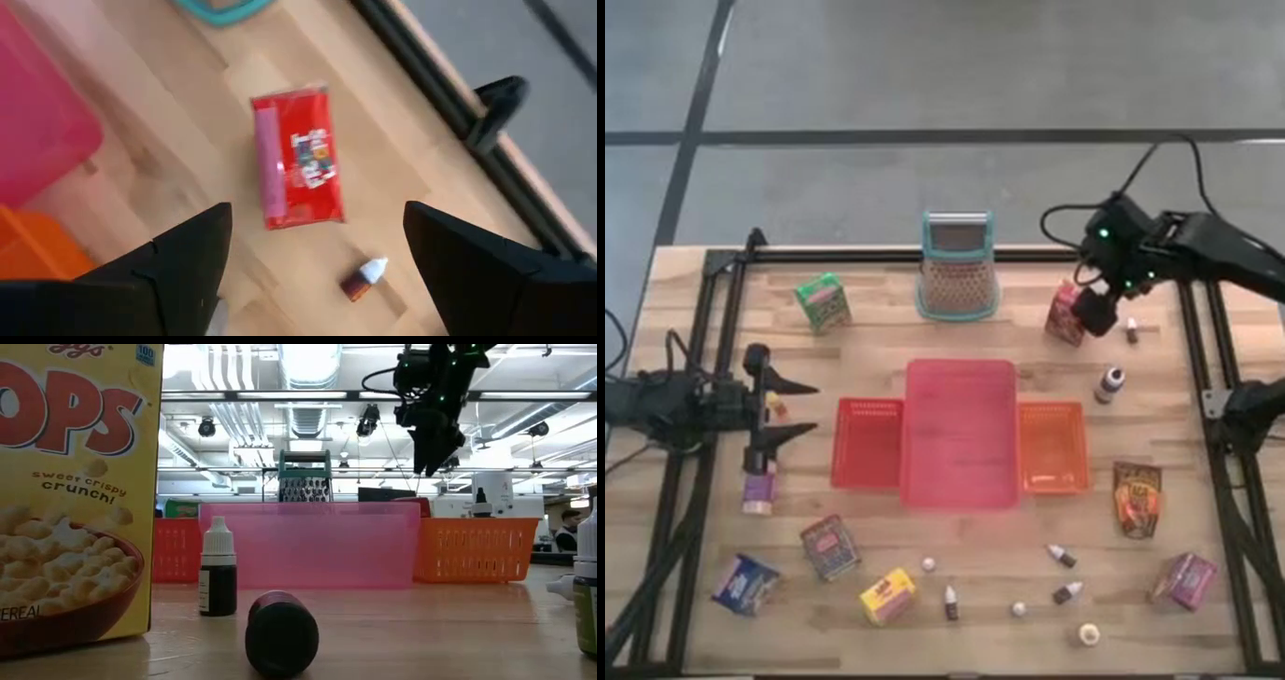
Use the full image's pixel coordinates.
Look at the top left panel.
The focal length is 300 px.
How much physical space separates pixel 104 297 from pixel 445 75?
302mm

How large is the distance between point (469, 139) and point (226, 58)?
23.1 cm

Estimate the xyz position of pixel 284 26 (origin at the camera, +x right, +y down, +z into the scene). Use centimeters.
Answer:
(-1.2, -12.9, 28.0)

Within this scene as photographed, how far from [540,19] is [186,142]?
3.856ft

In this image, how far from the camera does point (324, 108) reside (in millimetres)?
157

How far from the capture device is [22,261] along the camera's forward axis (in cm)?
24.9

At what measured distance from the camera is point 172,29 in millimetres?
271

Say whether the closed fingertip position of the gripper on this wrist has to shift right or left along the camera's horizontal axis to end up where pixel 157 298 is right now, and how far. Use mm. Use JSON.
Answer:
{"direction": "left", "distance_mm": 38}

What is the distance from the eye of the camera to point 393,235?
0.282 metres

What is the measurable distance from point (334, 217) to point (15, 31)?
1.026 feet

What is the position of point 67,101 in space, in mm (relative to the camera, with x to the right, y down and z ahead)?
(-198, -56, 260)

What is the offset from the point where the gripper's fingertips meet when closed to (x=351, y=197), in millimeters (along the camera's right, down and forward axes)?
(39, 10, 171)

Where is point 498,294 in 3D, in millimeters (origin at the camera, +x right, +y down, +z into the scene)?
(44, 28, 65)

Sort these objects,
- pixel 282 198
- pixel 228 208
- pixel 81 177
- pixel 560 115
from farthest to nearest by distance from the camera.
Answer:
pixel 560 115 > pixel 81 177 > pixel 282 198 > pixel 228 208

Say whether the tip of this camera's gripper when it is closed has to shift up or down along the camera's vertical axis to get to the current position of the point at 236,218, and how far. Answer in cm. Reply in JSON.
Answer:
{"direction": "down", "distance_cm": 2.8}

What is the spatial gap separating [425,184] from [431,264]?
213 mm

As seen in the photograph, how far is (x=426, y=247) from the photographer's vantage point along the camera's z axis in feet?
0.305

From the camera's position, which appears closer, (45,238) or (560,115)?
(45,238)

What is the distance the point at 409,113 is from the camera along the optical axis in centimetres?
28.8

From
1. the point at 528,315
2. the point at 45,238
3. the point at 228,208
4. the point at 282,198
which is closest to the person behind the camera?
the point at 528,315

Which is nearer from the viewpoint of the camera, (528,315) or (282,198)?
(528,315)

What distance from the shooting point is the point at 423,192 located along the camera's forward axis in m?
0.286

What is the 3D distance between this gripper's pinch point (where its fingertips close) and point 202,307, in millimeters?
50

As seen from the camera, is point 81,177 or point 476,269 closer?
point 476,269

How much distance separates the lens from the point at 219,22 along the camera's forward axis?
10.46 inches

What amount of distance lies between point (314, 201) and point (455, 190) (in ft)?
0.643

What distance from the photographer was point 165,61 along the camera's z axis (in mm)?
269
